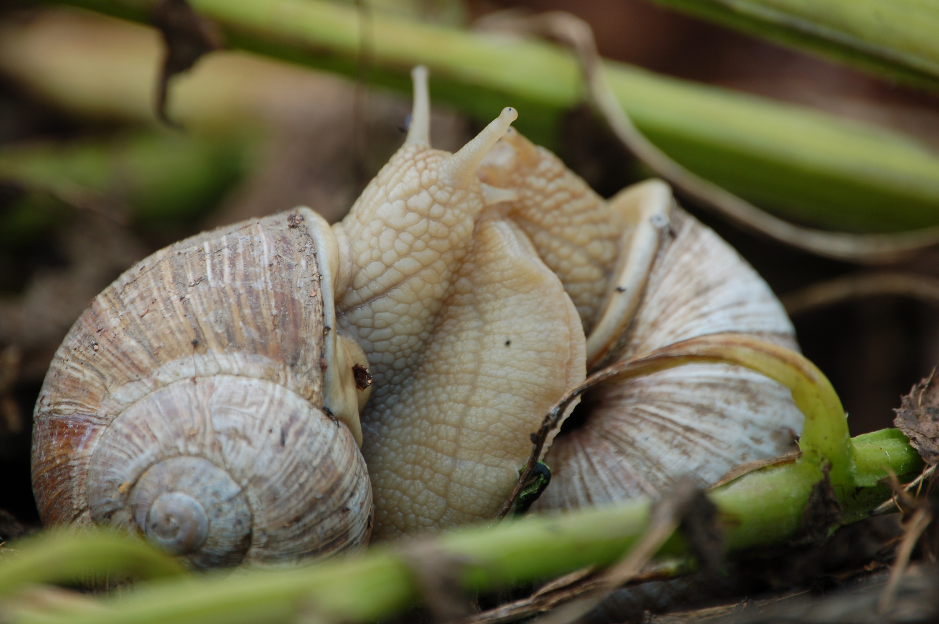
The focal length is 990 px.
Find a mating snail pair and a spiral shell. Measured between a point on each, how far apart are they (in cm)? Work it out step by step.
Mating snail pair: pixel (410, 332), depth ≈ 12.2 cm
Spiral shell: pixel (204, 407), depth ≈ 10.2 cm
Gap in the image plane ≈ 2.1 cm
Depth gap = 12.2 − 10.2 = 2.0 cm
Straight-line distance = √(gap in the image plane² + depth gap²) = √(2.1² + 2.0²) = 2.9 cm
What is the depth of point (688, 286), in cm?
12.8
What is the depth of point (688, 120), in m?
0.157
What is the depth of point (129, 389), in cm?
10.5
